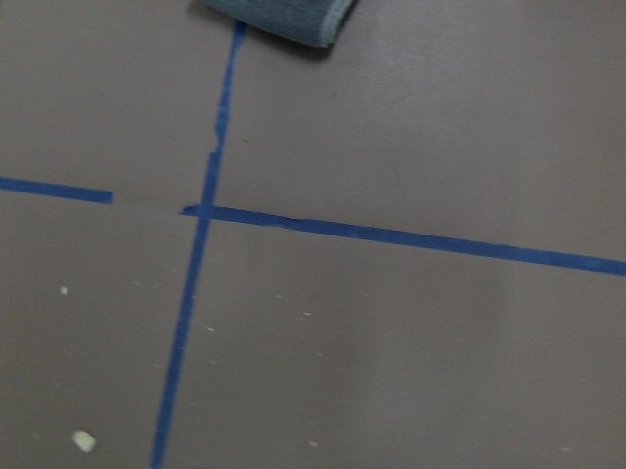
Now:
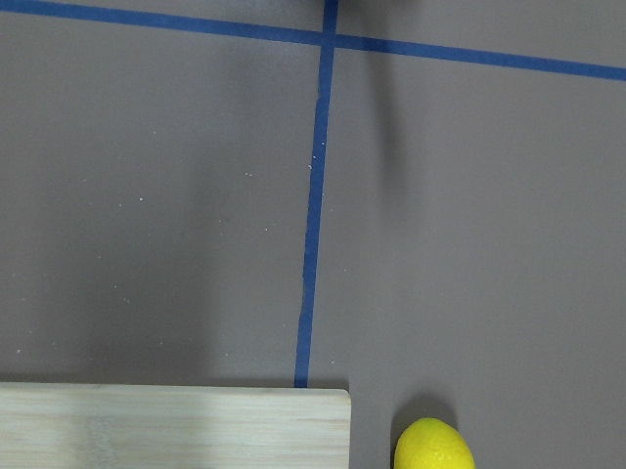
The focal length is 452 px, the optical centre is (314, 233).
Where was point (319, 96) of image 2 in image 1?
out of view
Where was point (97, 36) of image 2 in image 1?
[530, 278]
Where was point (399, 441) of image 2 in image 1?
out of view
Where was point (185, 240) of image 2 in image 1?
out of view
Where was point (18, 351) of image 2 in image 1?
out of view
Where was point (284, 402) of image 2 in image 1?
out of view
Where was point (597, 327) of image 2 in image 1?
out of view
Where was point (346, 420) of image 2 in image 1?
out of view
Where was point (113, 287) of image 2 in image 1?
out of view
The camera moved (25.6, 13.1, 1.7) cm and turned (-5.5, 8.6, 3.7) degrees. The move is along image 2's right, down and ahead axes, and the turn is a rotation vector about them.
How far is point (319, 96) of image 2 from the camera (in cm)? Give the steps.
In image 1: out of view, so can't triangulate
Depth by eye ≈ 33.3 cm
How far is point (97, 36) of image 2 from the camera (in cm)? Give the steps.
In image 1: (530, 278)
Lens distortion: small
Without the rotation = (530, 278) rotated by (5.5, -8.6, -3.7) degrees = (452, 222)
Shift in x = 452 − 97 = 355 px
Pixels from centre = 452 − 314 = 138 px
Depth = (focal length × move right − pixels from centre × move ahead) ÷ shift = (452 × 25.6 − 138 × 1.7) ÷ 355 = (11571.2 − 234.6) ÷ 355 = 11336.6 ÷ 355 = 31.9 cm
